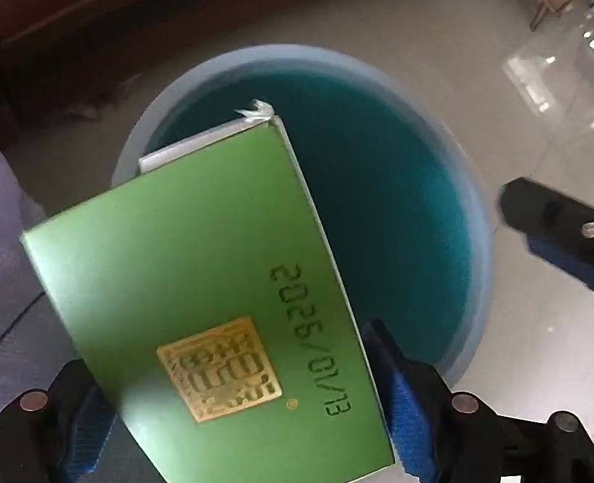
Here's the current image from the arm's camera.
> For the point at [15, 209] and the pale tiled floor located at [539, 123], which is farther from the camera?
The pale tiled floor located at [539, 123] is farther.
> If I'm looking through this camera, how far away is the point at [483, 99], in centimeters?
Approximately 97.4 cm.
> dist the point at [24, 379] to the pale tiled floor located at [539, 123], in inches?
approx 55.6 in
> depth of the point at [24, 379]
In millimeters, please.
Looks like 97 mm.
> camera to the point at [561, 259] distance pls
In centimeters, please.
Depth: 10.5 cm.
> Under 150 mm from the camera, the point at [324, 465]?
yes
